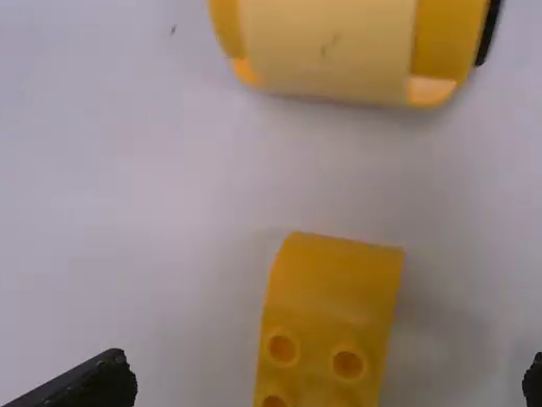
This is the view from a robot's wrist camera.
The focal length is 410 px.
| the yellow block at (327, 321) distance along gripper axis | 0.5cm. |
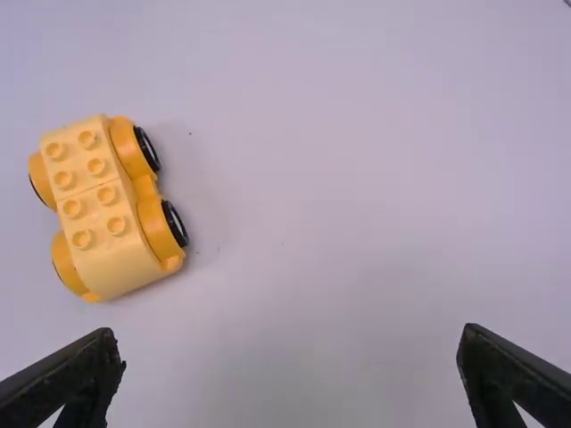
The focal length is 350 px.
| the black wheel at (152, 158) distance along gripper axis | 11.9cm. |
